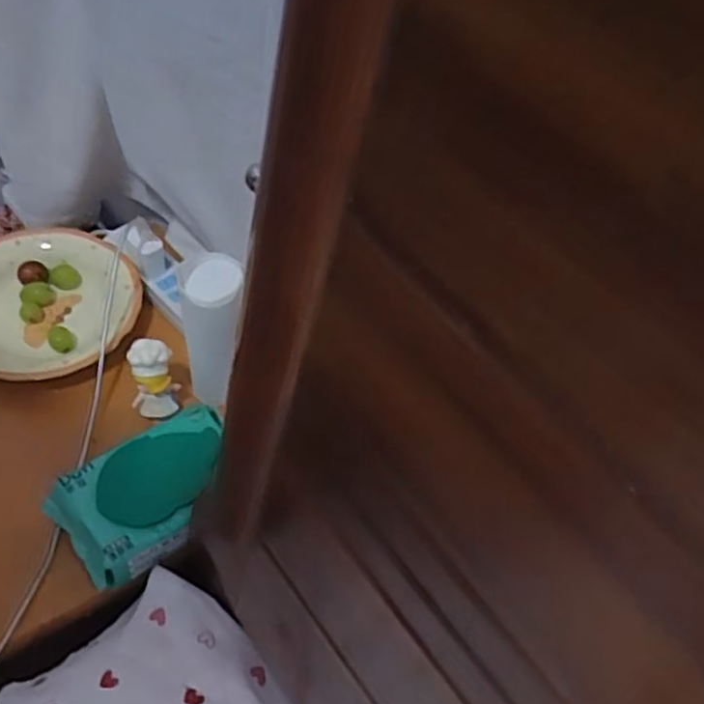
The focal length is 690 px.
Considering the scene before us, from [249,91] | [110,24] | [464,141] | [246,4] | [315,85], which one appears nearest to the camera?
[464,141]

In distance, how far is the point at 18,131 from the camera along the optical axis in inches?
31.15

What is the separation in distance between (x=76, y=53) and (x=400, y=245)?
0.604 m

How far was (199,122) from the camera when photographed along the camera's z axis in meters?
0.624

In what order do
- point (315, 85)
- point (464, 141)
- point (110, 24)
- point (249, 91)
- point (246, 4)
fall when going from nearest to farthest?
point (464, 141), point (315, 85), point (246, 4), point (249, 91), point (110, 24)

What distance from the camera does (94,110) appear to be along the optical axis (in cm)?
73.3

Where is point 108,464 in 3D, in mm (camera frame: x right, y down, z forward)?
(-213, 99, 592)

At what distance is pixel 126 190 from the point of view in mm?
929

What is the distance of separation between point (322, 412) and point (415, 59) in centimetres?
15.3

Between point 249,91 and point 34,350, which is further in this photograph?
point 34,350

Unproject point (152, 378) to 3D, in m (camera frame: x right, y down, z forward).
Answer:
(-0.194, 0.026, 0.660)

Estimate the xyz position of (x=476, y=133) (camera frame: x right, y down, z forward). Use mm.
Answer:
(30, -54, 173)

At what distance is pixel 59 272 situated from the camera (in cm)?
78.0

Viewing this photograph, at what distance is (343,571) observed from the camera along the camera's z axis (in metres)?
0.513

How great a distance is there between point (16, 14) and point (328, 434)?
1.995 feet

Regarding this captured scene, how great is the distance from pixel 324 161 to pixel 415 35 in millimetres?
64

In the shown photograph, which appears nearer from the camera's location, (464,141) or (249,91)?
(464,141)

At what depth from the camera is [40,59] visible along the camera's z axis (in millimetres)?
702

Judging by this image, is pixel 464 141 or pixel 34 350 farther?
pixel 34 350

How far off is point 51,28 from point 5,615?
56.6cm

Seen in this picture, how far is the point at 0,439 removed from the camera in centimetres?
67.4

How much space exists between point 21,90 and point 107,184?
20.3 centimetres

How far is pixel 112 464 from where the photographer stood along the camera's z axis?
59.3cm
